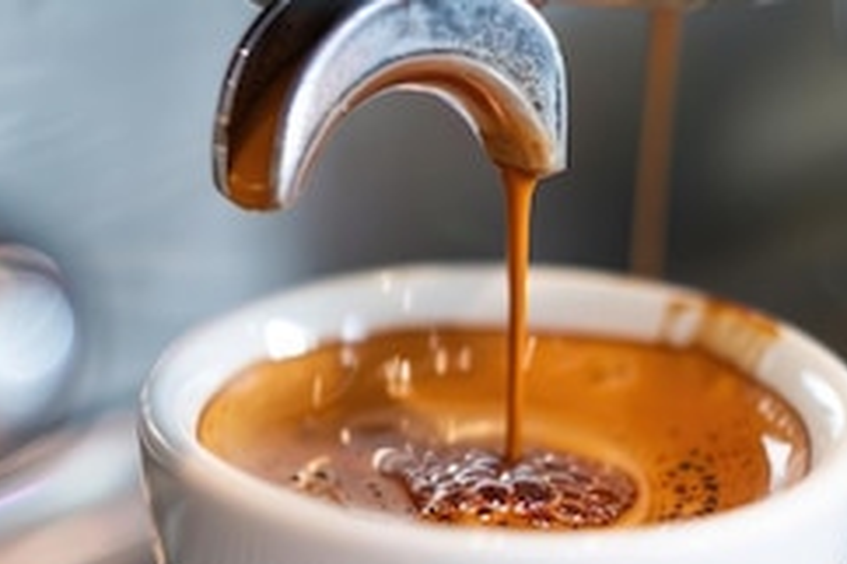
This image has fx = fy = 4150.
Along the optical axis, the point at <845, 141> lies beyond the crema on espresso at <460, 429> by 12.4 centimeters.
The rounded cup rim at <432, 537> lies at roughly 36.4 centimeters from the camera.
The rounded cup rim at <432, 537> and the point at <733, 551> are 2.7 centimeters apart.
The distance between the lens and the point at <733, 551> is 36.9 centimeters.
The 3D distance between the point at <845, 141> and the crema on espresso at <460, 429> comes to 13.8 centimeters.
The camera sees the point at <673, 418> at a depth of 40.4 centimeters.
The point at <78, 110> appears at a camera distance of 45.3 centimeters.
